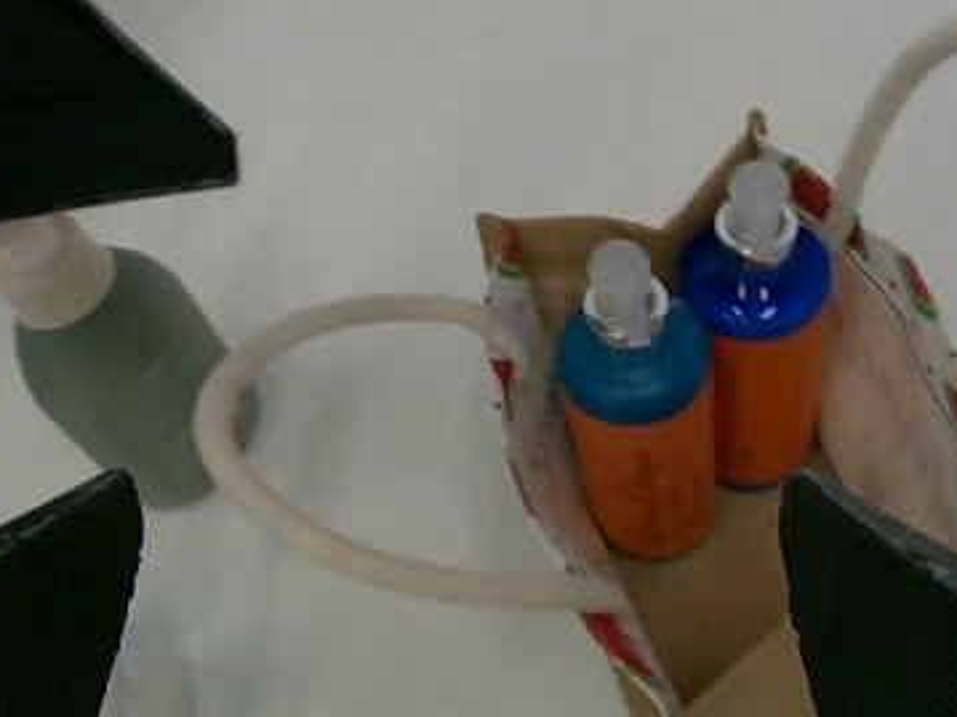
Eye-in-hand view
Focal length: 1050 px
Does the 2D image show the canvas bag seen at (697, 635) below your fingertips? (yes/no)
Yes

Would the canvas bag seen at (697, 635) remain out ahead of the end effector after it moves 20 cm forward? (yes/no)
No

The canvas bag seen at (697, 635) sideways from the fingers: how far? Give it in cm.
9.7 cm right

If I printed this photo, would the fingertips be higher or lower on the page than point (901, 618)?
Higher

